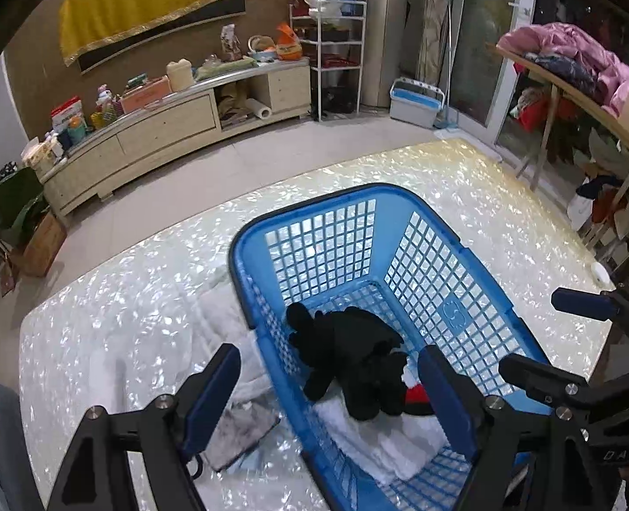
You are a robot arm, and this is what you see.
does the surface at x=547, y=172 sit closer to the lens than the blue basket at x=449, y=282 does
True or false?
False

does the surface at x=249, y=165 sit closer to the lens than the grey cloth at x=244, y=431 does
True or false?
False

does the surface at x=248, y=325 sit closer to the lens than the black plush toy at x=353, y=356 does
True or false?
True

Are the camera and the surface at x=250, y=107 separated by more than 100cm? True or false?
True

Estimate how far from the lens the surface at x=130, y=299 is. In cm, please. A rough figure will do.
34

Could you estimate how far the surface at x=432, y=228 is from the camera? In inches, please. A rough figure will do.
9

